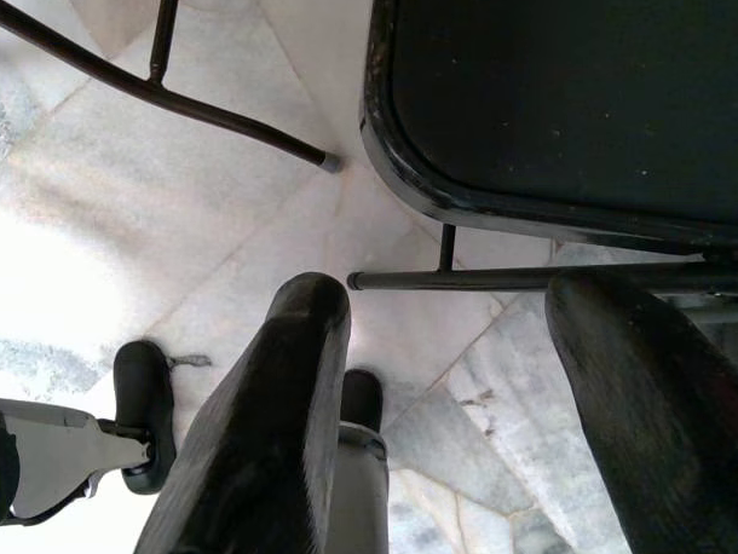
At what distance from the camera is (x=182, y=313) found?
2.196 feet

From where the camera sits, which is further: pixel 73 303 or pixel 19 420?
pixel 73 303

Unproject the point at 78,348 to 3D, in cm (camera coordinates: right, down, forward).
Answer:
(-39.8, 9.8, 67.0)

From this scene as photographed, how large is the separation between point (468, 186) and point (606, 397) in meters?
0.214

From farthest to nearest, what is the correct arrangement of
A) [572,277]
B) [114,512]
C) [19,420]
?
[114,512] → [19,420] → [572,277]

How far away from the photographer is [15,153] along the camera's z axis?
26.60 inches

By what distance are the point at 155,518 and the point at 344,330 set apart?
44mm

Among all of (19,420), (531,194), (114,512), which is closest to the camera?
(531,194)

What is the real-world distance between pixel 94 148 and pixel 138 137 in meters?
0.062

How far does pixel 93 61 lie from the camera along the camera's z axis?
485mm

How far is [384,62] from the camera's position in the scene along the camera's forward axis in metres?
0.280

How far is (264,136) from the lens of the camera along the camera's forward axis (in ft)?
1.923

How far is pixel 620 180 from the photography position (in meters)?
0.286

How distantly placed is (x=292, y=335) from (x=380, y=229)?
0.604m

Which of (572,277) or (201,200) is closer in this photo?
(572,277)

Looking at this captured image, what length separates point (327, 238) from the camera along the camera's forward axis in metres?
0.672

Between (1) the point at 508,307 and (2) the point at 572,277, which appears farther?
(1) the point at 508,307

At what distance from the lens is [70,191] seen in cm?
67.4

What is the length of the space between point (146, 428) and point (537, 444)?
0.511 m

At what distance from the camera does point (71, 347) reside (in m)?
0.670

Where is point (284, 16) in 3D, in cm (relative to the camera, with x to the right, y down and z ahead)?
(-12.0, -37.0, 68.5)

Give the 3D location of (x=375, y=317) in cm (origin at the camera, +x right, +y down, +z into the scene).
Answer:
(0.8, 5.6, 68.0)

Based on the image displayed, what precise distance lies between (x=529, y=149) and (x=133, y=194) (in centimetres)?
57.5
